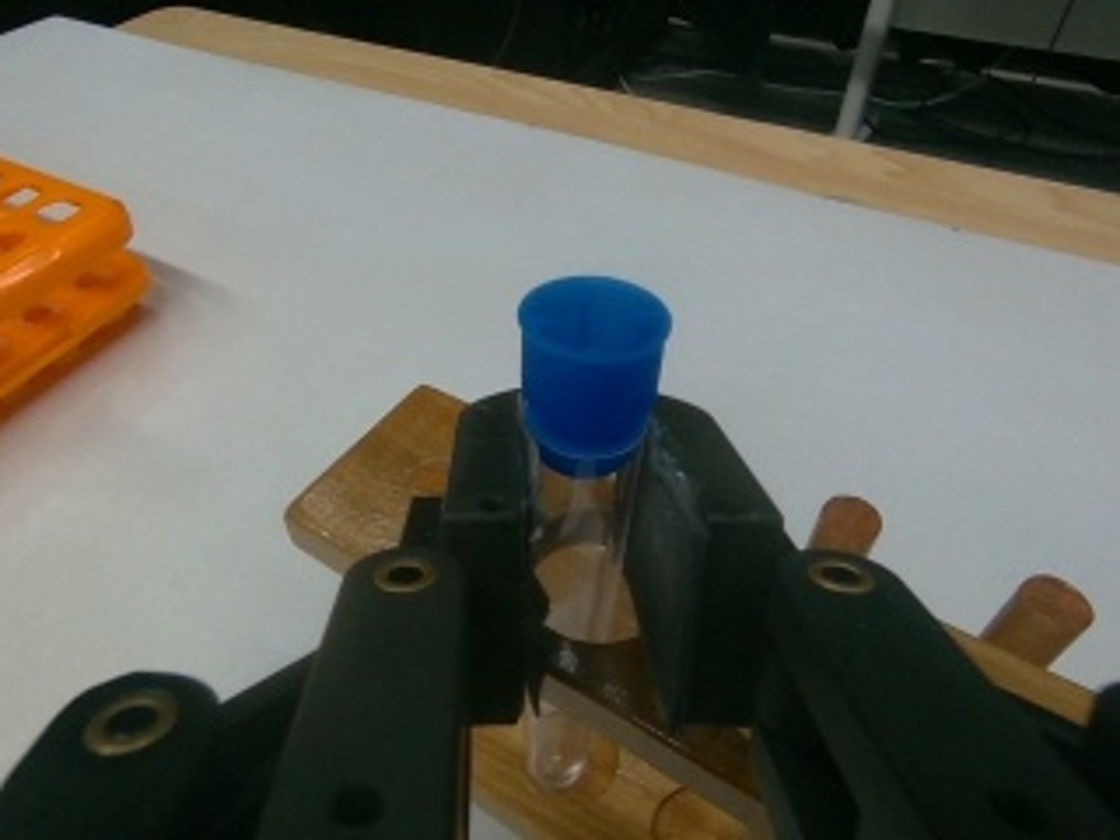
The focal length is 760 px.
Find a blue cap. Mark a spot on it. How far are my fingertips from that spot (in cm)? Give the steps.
Where the fingertips would meet: at (562, 463), depth ≈ 11.2 cm
Blue cap: at (593, 323), depth ≈ 7.1 cm
Forward = object depth - fingertip depth = 7.1 - 11.2 = -4.1 cm
Right of the fingertips ≈ 0.0 cm
Down from the fingertips ≈ -1.5 cm
Total distance = sqrt(forward^2 + right^2 + down^2) = sqrt((-4.1)^2 + 0.0^2 + (-1.5)^2) = 4.4 cm
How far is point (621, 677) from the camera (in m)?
0.082
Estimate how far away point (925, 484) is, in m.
0.219
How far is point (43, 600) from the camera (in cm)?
20.8
